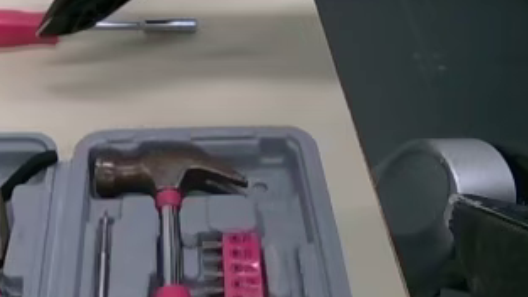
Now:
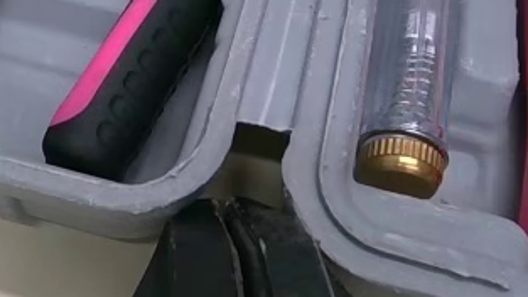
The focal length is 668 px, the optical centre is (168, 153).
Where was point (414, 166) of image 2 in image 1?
out of view
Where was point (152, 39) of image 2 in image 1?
out of view
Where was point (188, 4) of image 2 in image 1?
out of view
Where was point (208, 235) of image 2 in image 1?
out of view
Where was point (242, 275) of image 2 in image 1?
out of view
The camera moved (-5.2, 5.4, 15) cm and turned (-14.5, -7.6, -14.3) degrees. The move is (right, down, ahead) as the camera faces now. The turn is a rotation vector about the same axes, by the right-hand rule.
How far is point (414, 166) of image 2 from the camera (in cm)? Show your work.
In image 1: out of view, so can't triangulate
Depth by eye ≈ 9.5 cm
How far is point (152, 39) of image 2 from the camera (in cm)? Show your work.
In image 1: out of view, so can't triangulate
Depth by eye ≈ 9.9 cm
